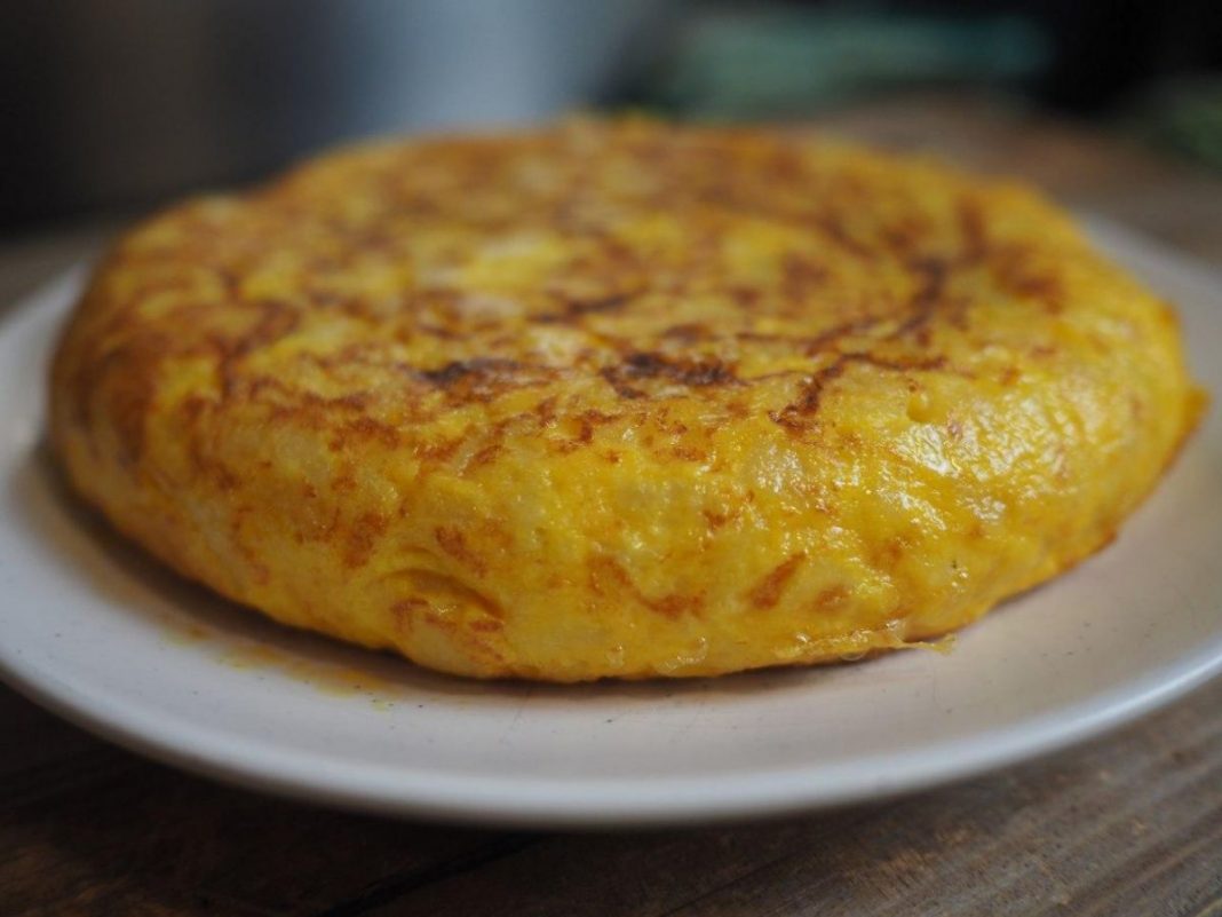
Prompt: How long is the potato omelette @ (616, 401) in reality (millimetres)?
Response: The span of the potato omelette @ (616, 401) along its longest direction is 205 mm.

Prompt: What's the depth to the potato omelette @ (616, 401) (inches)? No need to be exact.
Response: Measured from the camera, the potato omelette @ (616, 401) is 13 in away.

